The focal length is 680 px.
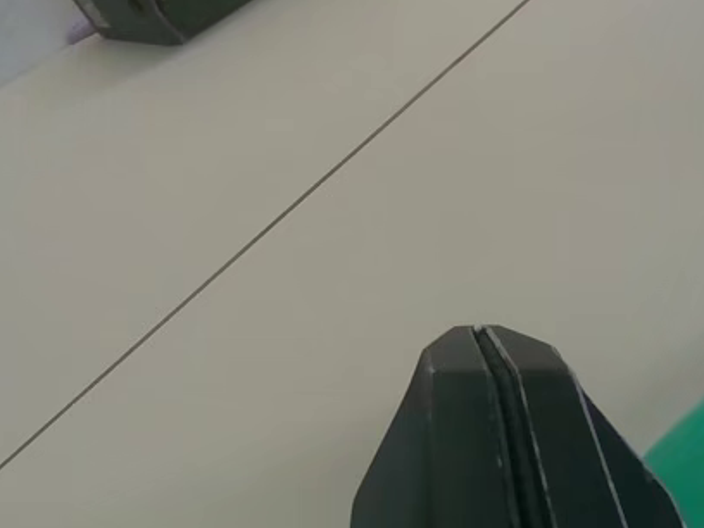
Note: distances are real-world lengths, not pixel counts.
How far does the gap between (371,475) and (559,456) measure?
0.023 meters

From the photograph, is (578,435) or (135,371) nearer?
(578,435)

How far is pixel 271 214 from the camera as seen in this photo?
10.90 inches

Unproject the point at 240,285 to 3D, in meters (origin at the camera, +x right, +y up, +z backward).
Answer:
(-0.039, -0.008, -0.247)

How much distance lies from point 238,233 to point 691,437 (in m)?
0.199

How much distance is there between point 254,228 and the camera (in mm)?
274

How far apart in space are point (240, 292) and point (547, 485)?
0.631ft

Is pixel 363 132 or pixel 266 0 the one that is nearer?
pixel 363 132

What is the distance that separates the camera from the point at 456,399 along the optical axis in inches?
2.73

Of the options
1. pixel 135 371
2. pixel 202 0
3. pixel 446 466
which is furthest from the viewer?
pixel 202 0

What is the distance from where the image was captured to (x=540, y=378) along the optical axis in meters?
0.072

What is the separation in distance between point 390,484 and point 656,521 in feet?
0.085

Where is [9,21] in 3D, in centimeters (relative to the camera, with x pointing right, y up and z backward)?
(-25.9, 18.3, -54.5)

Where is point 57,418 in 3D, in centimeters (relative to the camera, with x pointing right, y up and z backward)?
(-9.6, -5.1, -22.9)

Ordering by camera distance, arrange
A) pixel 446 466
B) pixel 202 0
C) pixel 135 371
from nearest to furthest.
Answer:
pixel 446 466 < pixel 135 371 < pixel 202 0

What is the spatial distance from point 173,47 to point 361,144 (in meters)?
0.284

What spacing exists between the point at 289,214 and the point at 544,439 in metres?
0.215

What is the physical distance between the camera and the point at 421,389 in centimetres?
7.4

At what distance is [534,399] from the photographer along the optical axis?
2.73 inches

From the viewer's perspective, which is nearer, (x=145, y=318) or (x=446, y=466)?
(x=446, y=466)

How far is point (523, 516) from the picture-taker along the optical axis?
0.194 ft

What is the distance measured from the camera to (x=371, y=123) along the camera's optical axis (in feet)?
0.999

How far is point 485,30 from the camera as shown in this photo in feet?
1.119
